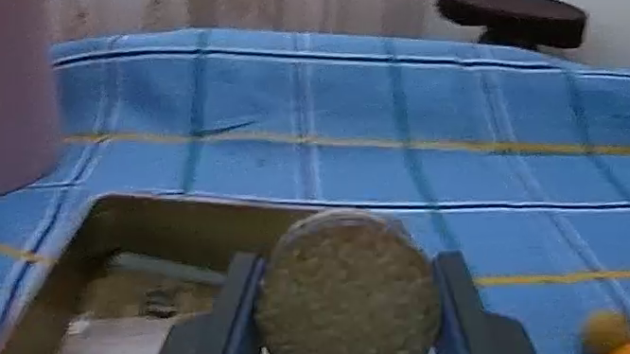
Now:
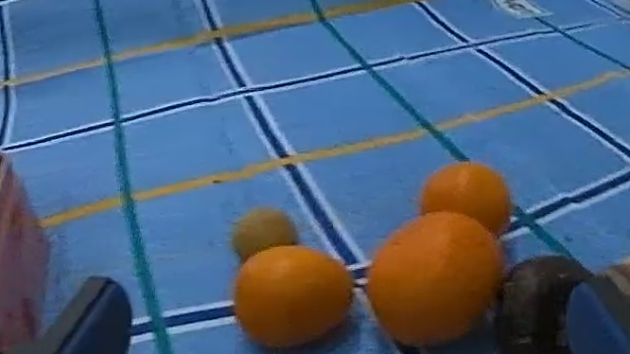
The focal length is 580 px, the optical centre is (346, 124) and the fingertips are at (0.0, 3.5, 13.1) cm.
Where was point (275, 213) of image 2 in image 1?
[617, 315]
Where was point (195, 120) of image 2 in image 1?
[506, 222]
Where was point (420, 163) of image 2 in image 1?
out of view
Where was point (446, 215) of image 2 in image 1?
out of view
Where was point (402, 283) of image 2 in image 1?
out of view
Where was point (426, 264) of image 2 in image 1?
out of view
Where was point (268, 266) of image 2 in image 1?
out of view
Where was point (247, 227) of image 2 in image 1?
[598, 323]
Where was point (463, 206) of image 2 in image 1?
out of view
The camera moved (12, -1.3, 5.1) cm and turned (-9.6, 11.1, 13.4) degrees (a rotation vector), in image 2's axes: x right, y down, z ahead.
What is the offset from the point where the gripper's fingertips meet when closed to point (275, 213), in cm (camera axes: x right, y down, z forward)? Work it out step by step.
In image 1: (617, 315)
Lens distortion: too large to triangulate
Depth ≈ 22.0 cm
Right of the camera = (x - centre x) × depth / focal length = (275 - 346) × 22.0 / 580 = -2.7 cm
Down from the camera = (y - centre y) × depth / focal length = (213 - 124) × 22.0 / 580 = 3.4 cm
Offset = (right, down, depth) - fingertips = (-2.7, 3.4, 22.0) - (0.0, 3.5, 13.1) = (-2.7, -0.1, 8.9) cm
Is that point where the fingertips would close? no
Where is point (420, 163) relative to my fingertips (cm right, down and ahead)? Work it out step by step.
In image 1: out of view, so can't triangulate
Depth ≈ 27.4 cm
Right of the camera = (x - centre x) × depth / focal length = (420 - 346) × 27.4 / 580 = 3.5 cm
Down from the camera = (y - centre y) × depth / focal length = (163 - 124) × 27.4 / 580 = 1.8 cm
Offset = (right, down, depth) - fingertips = (3.5, 1.8, 27.4) - (0.0, 3.5, 13.1) = (3.5, -1.7, 14.3) cm
Is that point where the fingertips would close? no
